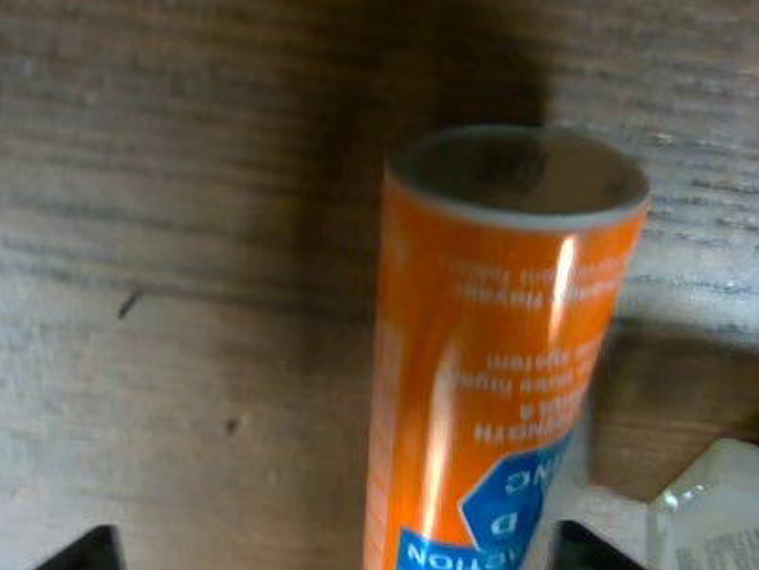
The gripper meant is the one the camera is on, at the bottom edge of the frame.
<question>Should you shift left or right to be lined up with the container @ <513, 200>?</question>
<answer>right</answer>
